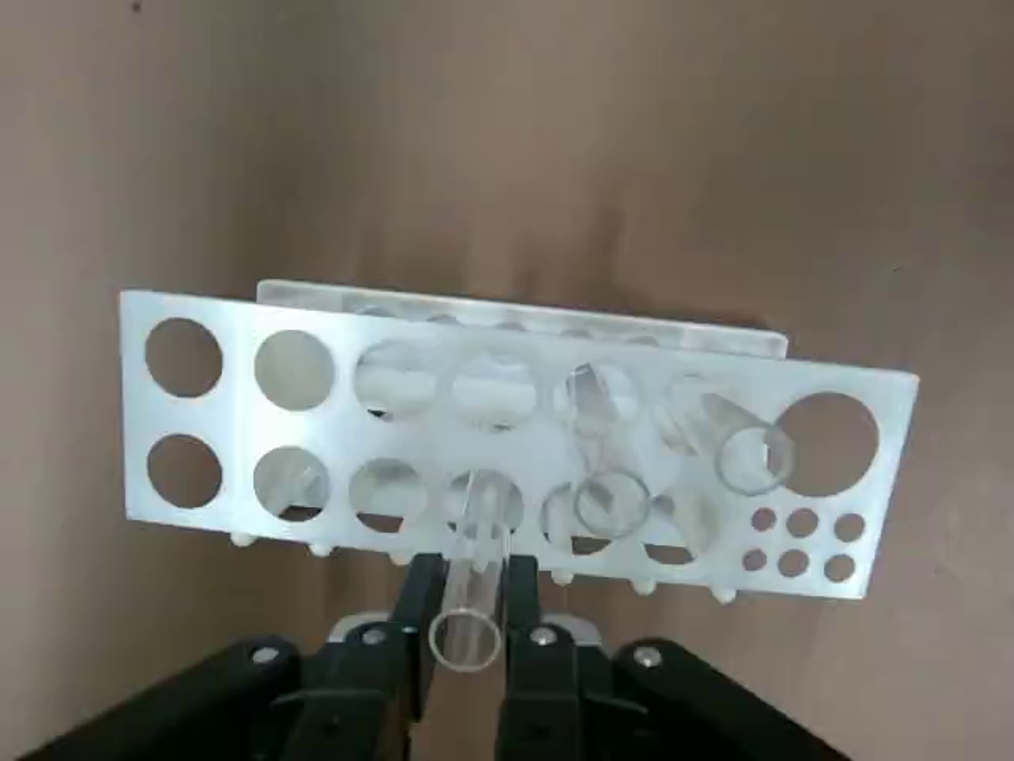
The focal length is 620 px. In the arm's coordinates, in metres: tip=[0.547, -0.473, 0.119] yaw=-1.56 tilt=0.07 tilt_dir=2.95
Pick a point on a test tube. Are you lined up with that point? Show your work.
Test tube: at (466, 641)
Going straight down, the gripper lands at: (477, 588)
Offset right in the picture ≈ -0.001 m
Offset up in the picture ≈ 0.002 m
Picture right, in the arm's axes = (cos(yaw), sin(yaw)) = (cos(-1.56), sin(-1.56)) = (0.011, -1.000)
Picture up, in the arm's axes = (-sin(yaw), cos(yaw)) = (1.000, 0.011)
Move = offset right × picture right + offset up × picture up = -0.001 × (0.011, -1.000) + 0.002 × (1.000, 0.011) = (0.002, 0.001) m
New position = tip + move = (0.547, -0.473) + (0.002, 0.001) = (0.549, -0.472) m
Distance to move = √(0.002² + 0.001²) = 0.002 m
Lined up (within 0.02 m)? 0.002 < 0.02, so yes
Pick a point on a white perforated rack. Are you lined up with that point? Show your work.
White perforated rack: at (388, 389)
Going straight down, the gripper lands at: (477, 588)
Offset right in the picture ≈ -0.028 m
Offset up in the picture ≈ 0.045 m
Picture right, in the arm's axes = (cos(yaw), sin(yaw)) = (cos(-1.56), sin(-1.56)) = (0.011, -1.000)
Picture up, in the arm's axes = (-sin(yaw), cos(yaw)) = (1.000, 0.011)
Move = offset right × picture right + offset up × picture up = -0.028 × (0.011, -1.000) + 0.045 × (1.000, 0.011) = (0.045, 0.028) m
New position = tip + move = (0.547, -0.473) + (0.045, 0.028) = (0.592, -0.445) m
Distance to move = √(0.045² + 0.028²) = 0.053 m
Lined up (within 0.02 m)? 0.053 ≥ 0.02, so no
